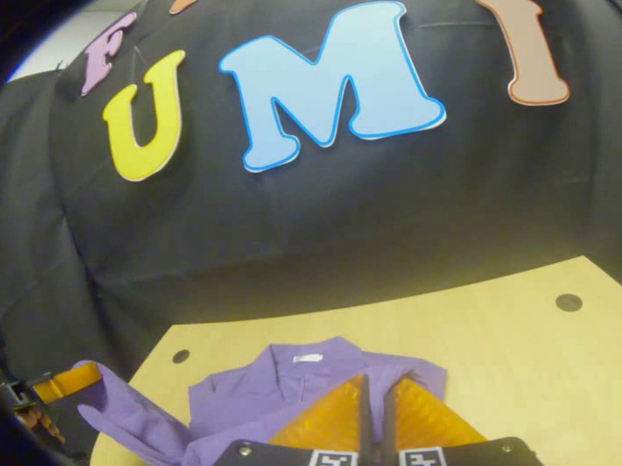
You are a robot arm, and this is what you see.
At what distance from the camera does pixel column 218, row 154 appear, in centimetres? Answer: Approximately 50.5 cm.
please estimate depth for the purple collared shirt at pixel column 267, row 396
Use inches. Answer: Depth: 15.3 in.
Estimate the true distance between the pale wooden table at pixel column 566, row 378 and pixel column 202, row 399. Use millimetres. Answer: Just about 587 mm.
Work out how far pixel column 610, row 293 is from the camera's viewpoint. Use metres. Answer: Looks like 0.274 m.
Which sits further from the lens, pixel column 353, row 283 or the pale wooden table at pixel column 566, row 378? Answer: Pixel column 353, row 283 is more distant.
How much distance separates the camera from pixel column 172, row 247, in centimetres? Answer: It's 61.1 cm away.
